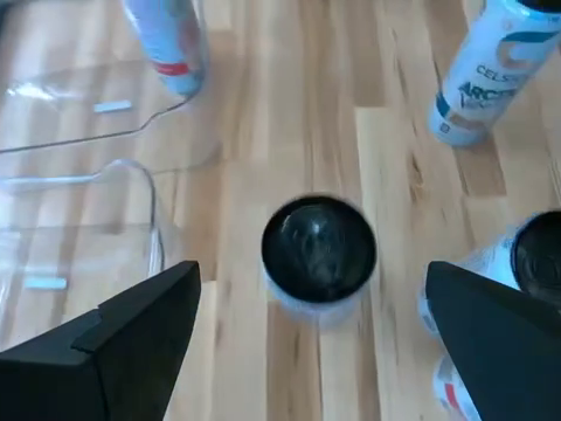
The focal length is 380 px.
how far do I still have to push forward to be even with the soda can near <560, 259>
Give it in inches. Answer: Roughly 2.1 in.
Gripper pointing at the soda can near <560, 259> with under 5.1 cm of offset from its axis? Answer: No.
